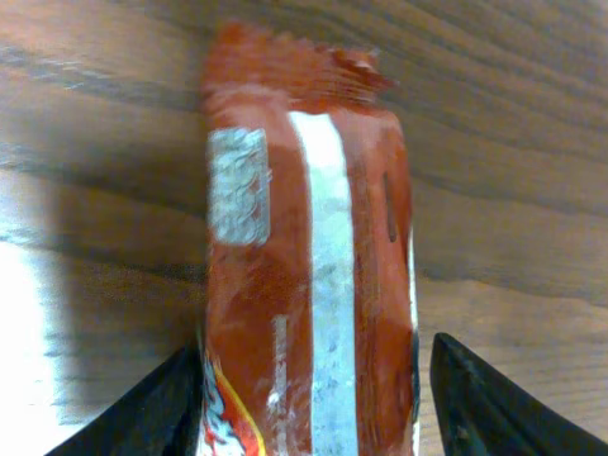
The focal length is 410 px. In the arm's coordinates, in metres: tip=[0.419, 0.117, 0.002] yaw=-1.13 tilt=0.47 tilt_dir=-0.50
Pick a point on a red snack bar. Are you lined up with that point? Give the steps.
Red snack bar: pixel (310, 392)
Where the gripper would land: (301, 377)
Offset right in the image ≈ -0.005 m (as if seen from straight overhead; perspective puts the point's pixel right of the landing spot)
Offset up in the image ≈ 0.007 m (as if seen from straight overhead; perspective puts the point's pixel below the landing spot)
Image right, in the arm's axes = (cos(yaw), sin(yaw)) = (cos(-1.13), sin(-1.13)) = (0.427, -0.904)
Image up, in the arm's axes = (-sin(yaw), cos(yaw)) = (0.904, 0.427)
Move = offset right * image right + offset up * image up = -0.005 * (0.427, -0.904) + 0.007 * (0.904, 0.427) = (0.004, 0.008) m
Target = tip + move = (0.419, 0.117) + (0.004, 0.008) = (0.423, 0.125) m
Distance to move = sqrt(0.004^2 + 0.008^2) = 0.009 m
Lined up (within 0.02 m)? 0.009 < 0.02, so yes
